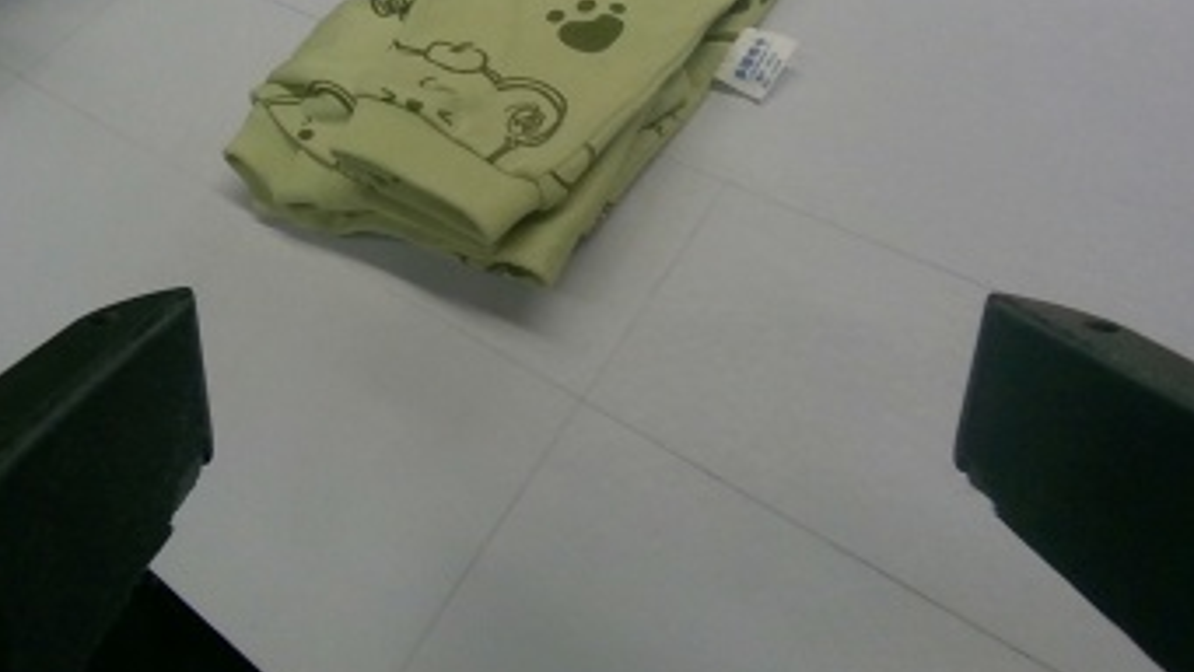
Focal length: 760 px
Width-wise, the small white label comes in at 2.0 centimeters.
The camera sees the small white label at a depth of 27.3 centimeters.
